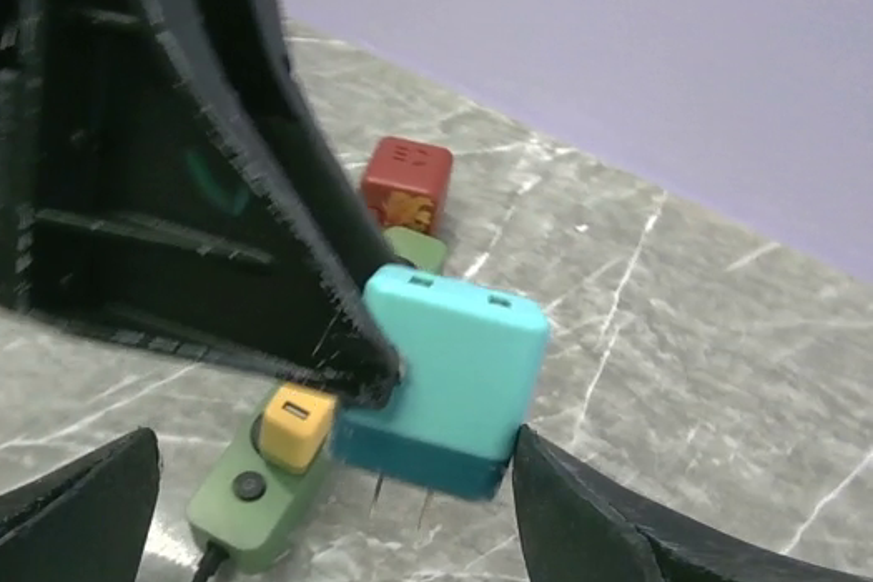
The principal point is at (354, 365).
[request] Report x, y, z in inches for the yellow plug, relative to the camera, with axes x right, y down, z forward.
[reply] -1.0, 0.9, 11.9
